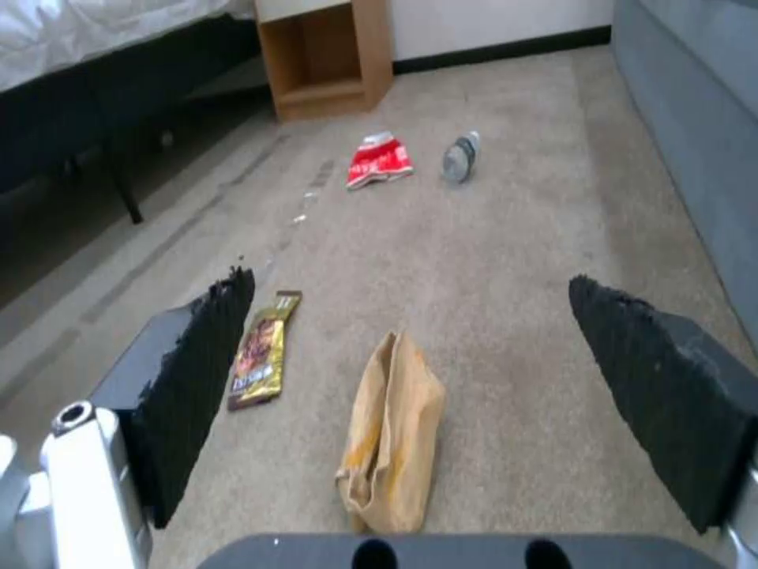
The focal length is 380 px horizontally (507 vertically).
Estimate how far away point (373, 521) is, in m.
0.350
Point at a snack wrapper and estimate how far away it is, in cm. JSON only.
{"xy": [259, 362], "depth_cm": 57.6}
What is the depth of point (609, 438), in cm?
40.1
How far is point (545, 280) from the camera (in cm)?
58.9
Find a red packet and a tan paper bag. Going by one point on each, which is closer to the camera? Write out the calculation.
Red packet: pixel (380, 160), depth ≈ 96.2 cm
Tan paper bag: pixel (388, 459), depth ≈ 37.3 cm
Compare the depths: 37.3 < 96.2
Closer to the camera: tan paper bag
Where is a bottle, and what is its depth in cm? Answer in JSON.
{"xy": [459, 159], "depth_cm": 84.6}
